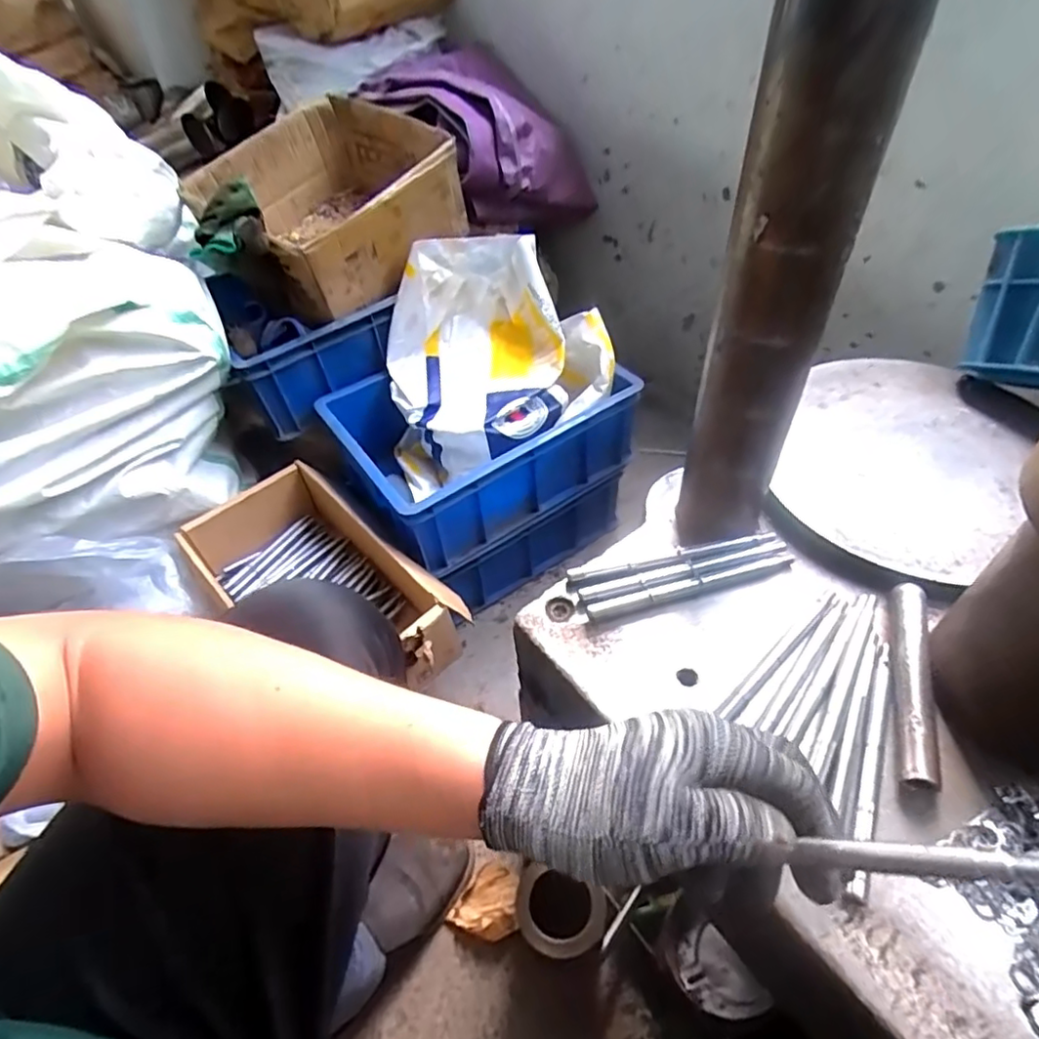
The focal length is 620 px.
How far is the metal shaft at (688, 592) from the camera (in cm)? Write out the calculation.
Edges: (586, 616), (795, 558)
True span: about 15.9 cm
Span in the image = sqrt((795 - 586)^2 + (616 - 558)^2) = 217 px
Depth = focal length * true span / span in the image = 620 * 15.9 / 217 = 45.4 cm
